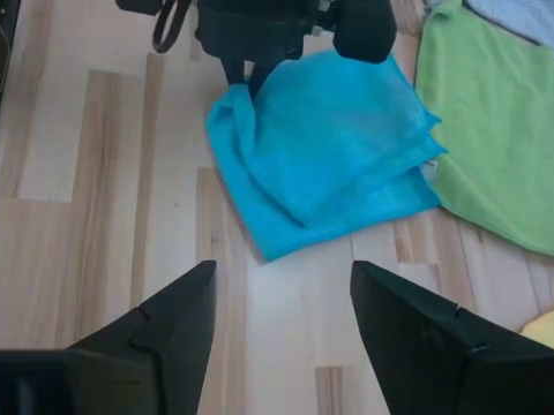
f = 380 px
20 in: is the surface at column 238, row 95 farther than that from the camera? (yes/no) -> no
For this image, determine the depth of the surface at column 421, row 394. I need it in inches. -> 3
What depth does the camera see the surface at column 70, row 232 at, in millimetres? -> 243
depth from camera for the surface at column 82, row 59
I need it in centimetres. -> 28
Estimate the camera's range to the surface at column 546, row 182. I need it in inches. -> 17
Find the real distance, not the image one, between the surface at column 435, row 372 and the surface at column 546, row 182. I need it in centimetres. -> 46
